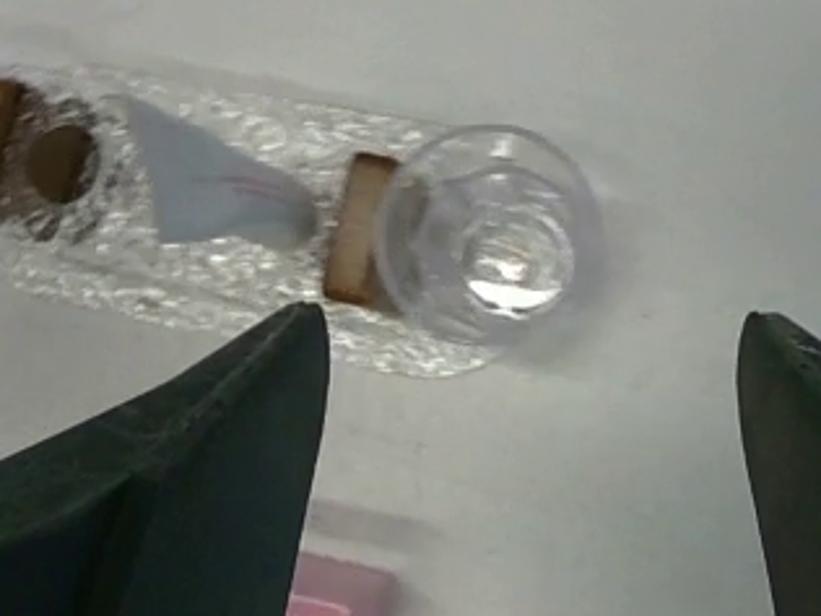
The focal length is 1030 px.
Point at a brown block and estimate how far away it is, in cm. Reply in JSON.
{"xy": [349, 274], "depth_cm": 39.5}
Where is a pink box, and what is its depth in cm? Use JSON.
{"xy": [341, 599], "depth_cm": 44.6}
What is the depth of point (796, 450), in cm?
11.5
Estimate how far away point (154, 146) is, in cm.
32.0
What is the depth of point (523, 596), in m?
0.445
